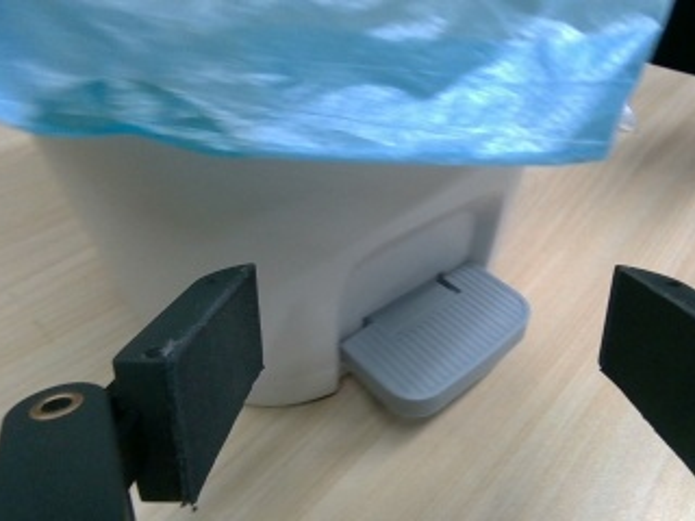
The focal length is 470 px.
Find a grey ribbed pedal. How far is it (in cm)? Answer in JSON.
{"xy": [426, 346], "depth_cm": 16.6}
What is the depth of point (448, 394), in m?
0.156
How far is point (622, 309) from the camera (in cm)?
9.1
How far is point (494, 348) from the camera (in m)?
0.164
